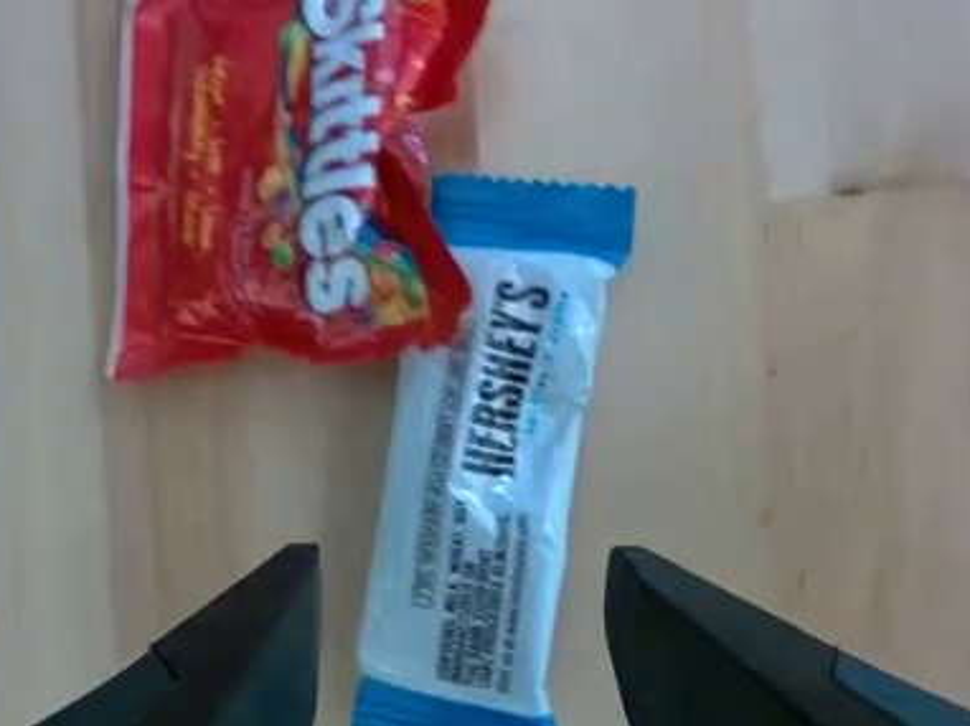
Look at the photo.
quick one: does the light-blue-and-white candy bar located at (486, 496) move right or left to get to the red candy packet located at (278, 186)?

Left.

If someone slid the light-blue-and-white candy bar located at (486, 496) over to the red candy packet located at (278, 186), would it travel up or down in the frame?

Up.

